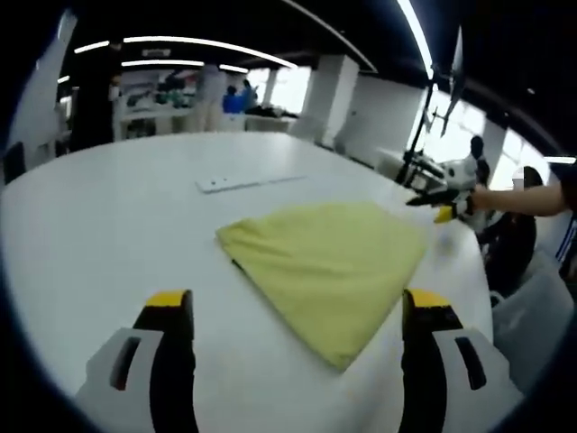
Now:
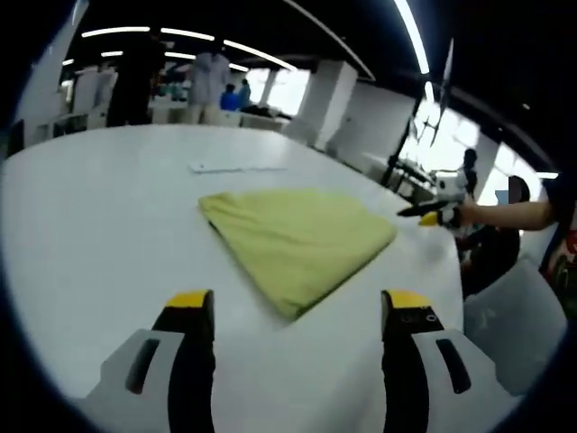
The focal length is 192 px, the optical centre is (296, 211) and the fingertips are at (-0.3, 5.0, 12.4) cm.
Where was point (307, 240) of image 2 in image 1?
[345, 270]
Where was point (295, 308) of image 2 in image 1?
[346, 359]
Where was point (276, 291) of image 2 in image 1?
[327, 345]
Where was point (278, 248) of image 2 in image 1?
[315, 286]
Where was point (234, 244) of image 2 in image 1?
[266, 287]
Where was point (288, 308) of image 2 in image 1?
[341, 361]
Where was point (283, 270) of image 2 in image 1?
[328, 315]
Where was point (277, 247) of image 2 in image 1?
[313, 285]
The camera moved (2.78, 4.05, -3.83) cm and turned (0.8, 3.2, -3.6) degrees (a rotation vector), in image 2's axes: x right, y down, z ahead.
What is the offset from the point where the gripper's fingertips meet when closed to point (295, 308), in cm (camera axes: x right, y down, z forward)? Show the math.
Match in image 1: (346, 359)
Lens distortion: too large to triangulate
Estimated depth ≈ 16.2 cm
Right of the camera ≈ -0.1 cm
Down from the camera ≈ 8.9 cm
Offset = (right, down, depth) - fingertips = (-0.1, 8.9, 16.2) - (-0.3, 5.0, 12.4) = (0.2, 3.9, 3.8) cm
Between the fingers? no
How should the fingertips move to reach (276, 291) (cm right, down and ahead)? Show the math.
Match in image 1: (327, 345)
Lens distortion: too large to triangulate
Estimated depth ≈ 17.6 cm
Right of the camera ≈ -2.0 cm
Down from the camera ≈ 7.8 cm
Offset = (right, down, depth) - fingertips = (-2.0, 7.8, 17.6) - (-0.3, 5.0, 12.4) = (-1.7, 2.8, 5.2) cm
Between the fingers? no
